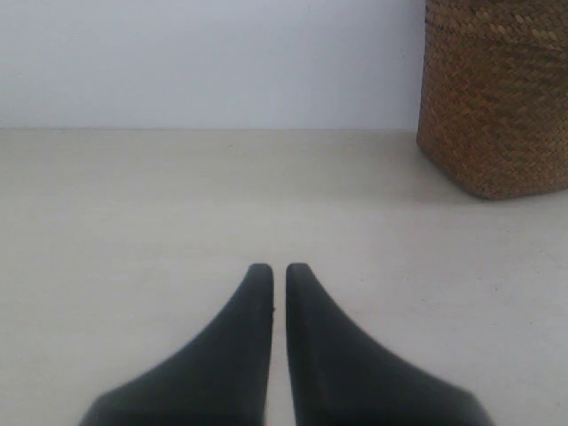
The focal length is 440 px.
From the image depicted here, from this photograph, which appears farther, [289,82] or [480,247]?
[289,82]

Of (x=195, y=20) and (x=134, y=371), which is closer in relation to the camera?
(x=134, y=371)

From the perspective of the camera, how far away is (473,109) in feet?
1.49

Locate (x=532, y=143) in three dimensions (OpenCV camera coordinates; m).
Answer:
(0.252, -0.050, 0.445)

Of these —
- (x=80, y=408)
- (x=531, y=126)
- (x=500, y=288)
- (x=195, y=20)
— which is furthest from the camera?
(x=195, y=20)

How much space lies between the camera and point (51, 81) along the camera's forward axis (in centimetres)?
61.9

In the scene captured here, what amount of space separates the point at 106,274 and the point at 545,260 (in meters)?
0.40

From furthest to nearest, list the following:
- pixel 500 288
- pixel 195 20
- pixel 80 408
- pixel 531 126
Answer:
pixel 195 20 → pixel 531 126 → pixel 500 288 → pixel 80 408

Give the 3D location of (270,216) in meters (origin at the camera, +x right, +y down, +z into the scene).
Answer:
(-0.013, 0.025, 0.462)

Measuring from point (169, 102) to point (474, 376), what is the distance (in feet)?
1.69

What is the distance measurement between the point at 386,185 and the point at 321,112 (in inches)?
7.04

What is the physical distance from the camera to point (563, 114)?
0.43 m

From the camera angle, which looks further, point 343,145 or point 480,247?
point 343,145

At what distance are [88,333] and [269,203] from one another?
22.1 centimetres

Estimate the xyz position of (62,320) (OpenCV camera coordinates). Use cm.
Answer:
(-17.2, 10.0, 34.5)

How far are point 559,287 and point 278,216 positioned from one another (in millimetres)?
261

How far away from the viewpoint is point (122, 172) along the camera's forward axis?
0.54 m

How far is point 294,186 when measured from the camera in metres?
0.51

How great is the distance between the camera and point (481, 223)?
452mm

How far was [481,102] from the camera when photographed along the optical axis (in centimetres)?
44.4

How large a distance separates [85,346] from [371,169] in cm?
36.9

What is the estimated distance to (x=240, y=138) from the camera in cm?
62.9

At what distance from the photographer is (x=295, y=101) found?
2.083 feet
